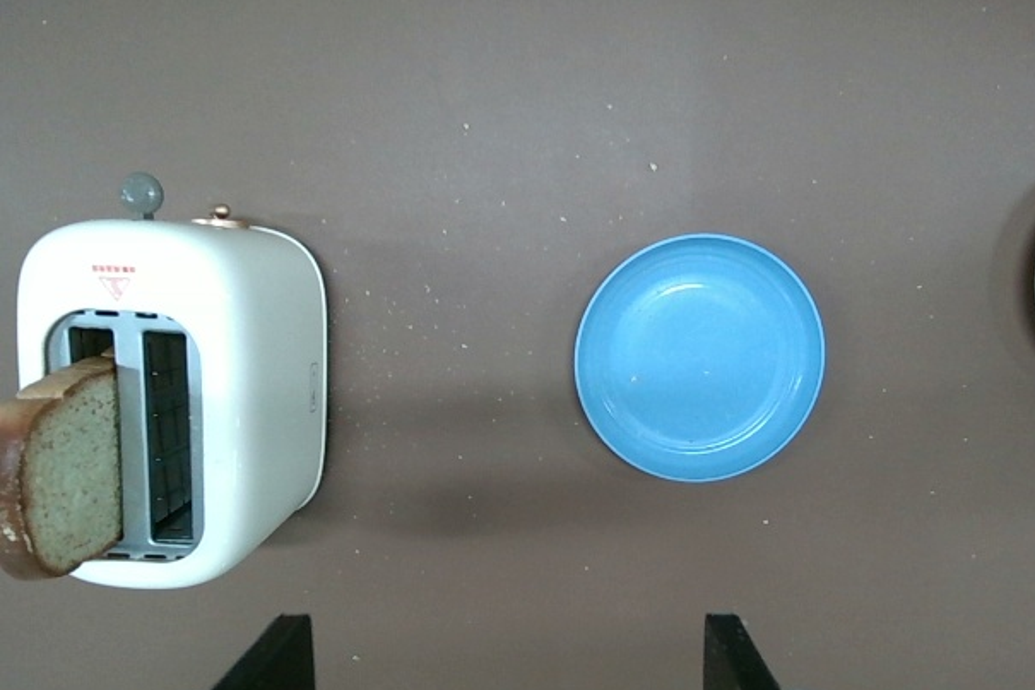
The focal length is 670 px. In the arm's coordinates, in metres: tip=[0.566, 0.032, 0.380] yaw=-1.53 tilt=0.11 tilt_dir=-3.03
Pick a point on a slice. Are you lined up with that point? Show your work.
Slice: at (59, 428)
Going straight down, the gripper lands at: (537, 361)
Gap right in the picture: about -0.242 m
Gap up in the picture: about 0.008 m, ignoring height (the point only appears below the landing spot because of the viewpoint)
Picture right, in the arm's axes = (cos(yaw), sin(yaw)) = (cos(-1.53), sin(-1.53)) = (0.041, -0.999)
Picture up, in the arm's axes = (-sin(yaw), cos(yaw)) = (0.999, 0.041)
Move = gap right * picture right + gap up * picture up = -0.242 * (0.041, -0.999) + 0.008 * (0.999, 0.041) = (-0.002, 0.242) m
Target = tip + move = (0.566, 0.032) + (-0.002, 0.242) = (0.564, 0.274) m
Distance to move = sqrt((-0.002)^2 + 0.242^2) = 0.242 m
Lined up (within 0.02 m)? 0.242 >= 0.02, so no
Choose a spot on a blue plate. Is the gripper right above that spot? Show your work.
Blue plate: at (702, 336)
Going straight down, the gripper lands at: (537, 361)
Gap right in the picture: about 0.134 m
Gap up in the picture: about 0.020 m
Picture right, in the arm's axes = (cos(yaw), sin(yaw)) = (cos(-1.53), sin(-1.53)) = (0.041, -0.999)
Picture up, in the arm's axes = (-sin(yaw), cos(yaw)) = (0.999, 0.041)
Move = gap right * picture right + gap up * picture up = 0.134 * (0.041, -0.999) + 0.020 * (0.999, 0.041) = (0.025, -0.133) m
Target = tip + move = (0.566, 0.032) + (0.025, -0.133) = (0.591, -0.101) m
Distance to move = sqrt(0.025^2 + (-0.133)^2) = 0.135 m
Lined up (within 0.02 m)? 0.135 >= 0.02, so no
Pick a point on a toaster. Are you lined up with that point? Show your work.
Toaster: at (207, 309)
Going straight down, the gripper lands at: (537, 361)
Gap right in the picture: about -0.183 m
Gap up in the picture: about 0.063 m
Picture right, in the arm's axes = (cos(yaw), sin(yaw)) = (cos(-1.53), sin(-1.53)) = (0.041, -0.999)
Picture up, in the arm's axes = (-sin(yaw), cos(yaw)) = (0.999, 0.041)
Move = gap right * picture right + gap up * picture up = -0.183 * (0.041, -0.999) + 0.063 * (0.999, 0.041) = (0.055, 0.185) m
Target = tip + move = (0.566, 0.032) + (0.055, 0.185) = (0.621, 0.217) m
Distance to move = sqrt(0.055^2 + 0.185^2) = 0.193 m
Lined up (within 0.02 m)? 0.193 >= 0.02, so no
